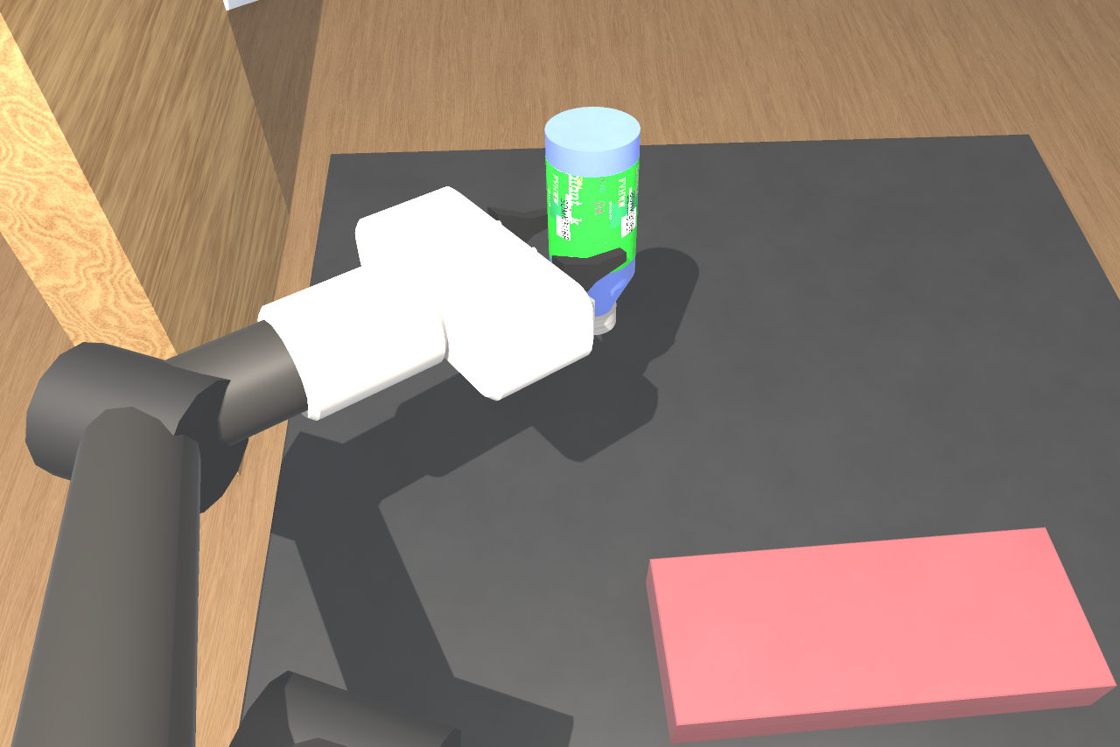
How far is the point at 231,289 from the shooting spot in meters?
1.505

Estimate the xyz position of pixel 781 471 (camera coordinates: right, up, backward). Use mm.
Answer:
(157, -69, -663)

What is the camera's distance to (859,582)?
0.573m

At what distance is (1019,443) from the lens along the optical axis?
2.223 feet

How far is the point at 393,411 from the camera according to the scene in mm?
694

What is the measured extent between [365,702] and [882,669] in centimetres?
32.1

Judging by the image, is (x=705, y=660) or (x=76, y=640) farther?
(x=705, y=660)

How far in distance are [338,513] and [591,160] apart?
30.7cm

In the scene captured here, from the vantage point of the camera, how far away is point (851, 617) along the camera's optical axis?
1.833ft

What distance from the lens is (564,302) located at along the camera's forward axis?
1.527 feet

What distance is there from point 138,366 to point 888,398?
1.700 feet

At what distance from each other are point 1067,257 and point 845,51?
1.614 meters

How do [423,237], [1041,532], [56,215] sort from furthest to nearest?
[56,215], [1041,532], [423,237]

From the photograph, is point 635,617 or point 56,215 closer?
point 635,617

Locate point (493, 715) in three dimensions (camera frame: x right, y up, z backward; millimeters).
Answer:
(-39, -204, -559)

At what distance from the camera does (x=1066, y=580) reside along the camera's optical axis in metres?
0.573

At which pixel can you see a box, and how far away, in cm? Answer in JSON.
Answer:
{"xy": [869, 634], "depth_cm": 55.2}

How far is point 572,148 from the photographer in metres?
0.490
